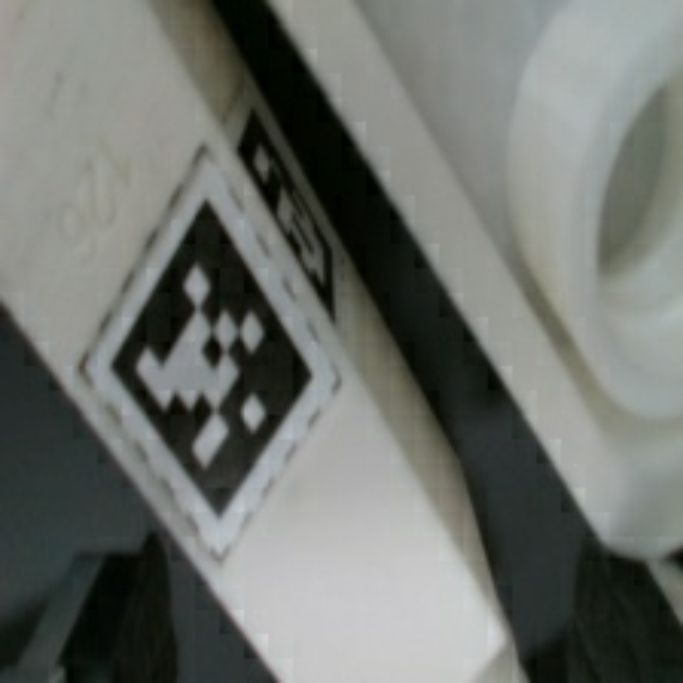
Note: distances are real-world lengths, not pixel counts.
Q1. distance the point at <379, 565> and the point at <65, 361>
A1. About 1.9 inches.

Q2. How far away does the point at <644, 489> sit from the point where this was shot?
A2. About 3.1 inches.

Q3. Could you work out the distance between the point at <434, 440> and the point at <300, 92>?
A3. About 1.8 inches.

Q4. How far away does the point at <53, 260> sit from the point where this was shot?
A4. About 2.5 inches.

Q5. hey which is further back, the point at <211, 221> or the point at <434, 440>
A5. The point at <434, 440>.

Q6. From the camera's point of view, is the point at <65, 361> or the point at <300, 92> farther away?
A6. The point at <300, 92>.

